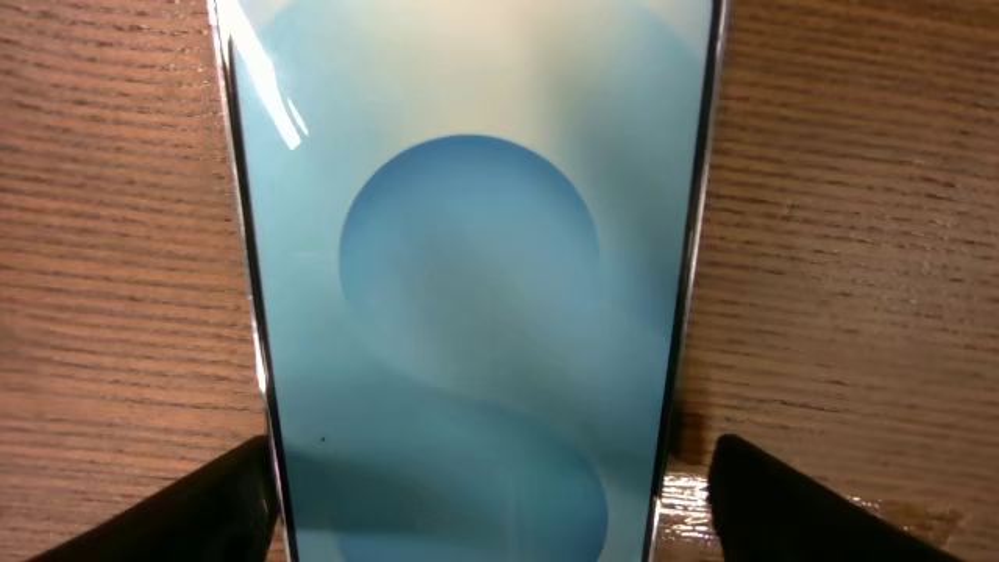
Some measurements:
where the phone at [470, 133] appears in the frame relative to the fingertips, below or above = above
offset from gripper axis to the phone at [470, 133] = 0.3 cm to the left, 5.9 cm up
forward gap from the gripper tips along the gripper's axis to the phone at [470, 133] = 0.7 cm
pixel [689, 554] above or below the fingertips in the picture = below
